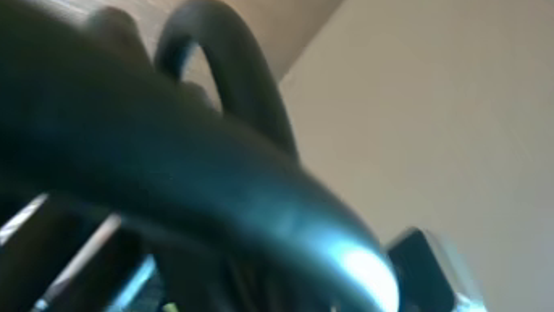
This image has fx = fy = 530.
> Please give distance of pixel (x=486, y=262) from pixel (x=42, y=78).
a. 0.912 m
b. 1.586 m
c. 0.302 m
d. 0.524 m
a
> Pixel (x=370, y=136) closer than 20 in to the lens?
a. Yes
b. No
b
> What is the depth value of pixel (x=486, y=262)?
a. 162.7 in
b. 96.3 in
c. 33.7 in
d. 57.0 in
c
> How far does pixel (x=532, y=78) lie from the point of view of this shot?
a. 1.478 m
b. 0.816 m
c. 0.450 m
b
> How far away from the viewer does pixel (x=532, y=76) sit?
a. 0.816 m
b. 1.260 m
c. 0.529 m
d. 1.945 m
a
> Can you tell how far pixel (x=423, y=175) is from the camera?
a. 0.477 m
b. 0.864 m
b
